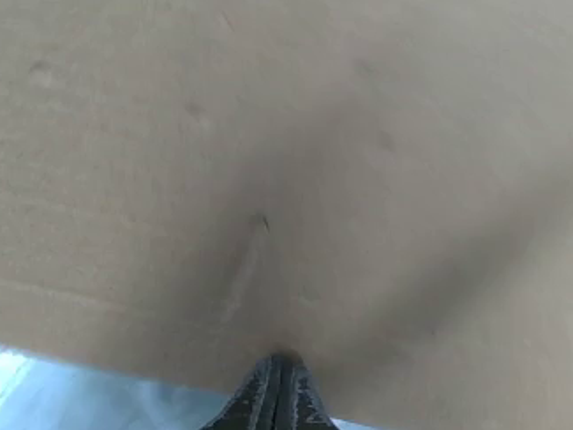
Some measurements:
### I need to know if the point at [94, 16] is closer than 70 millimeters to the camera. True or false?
false

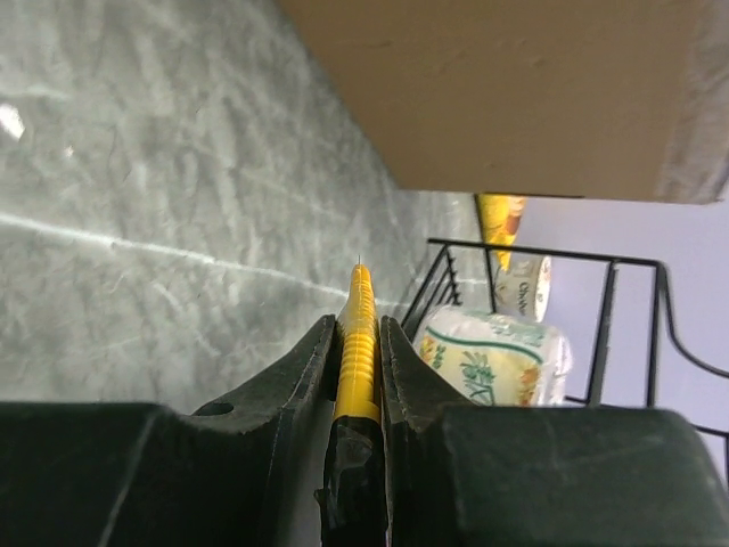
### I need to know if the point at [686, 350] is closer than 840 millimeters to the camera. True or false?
true

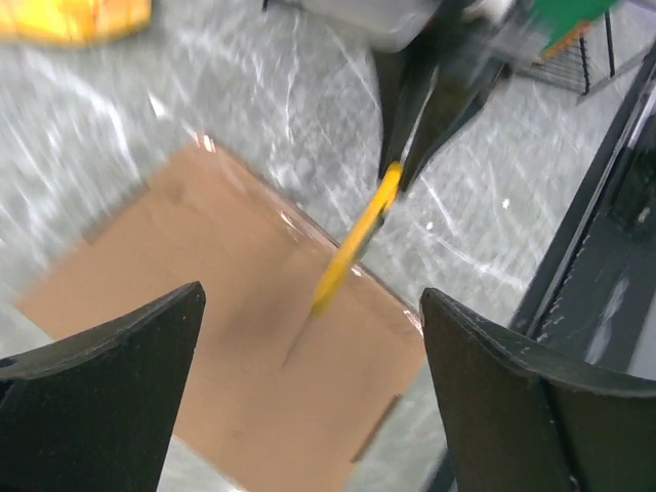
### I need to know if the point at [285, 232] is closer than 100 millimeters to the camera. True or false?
false

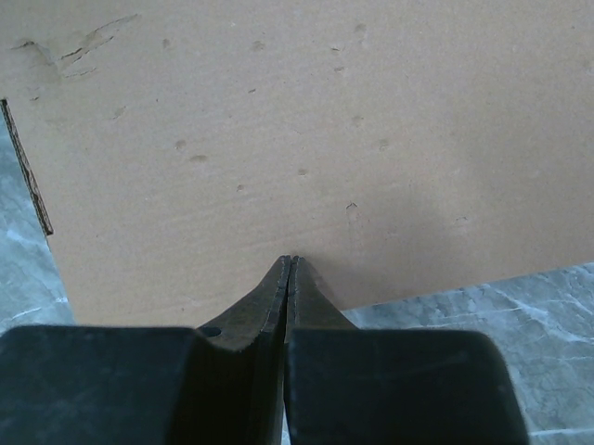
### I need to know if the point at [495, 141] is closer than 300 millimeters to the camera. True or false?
true

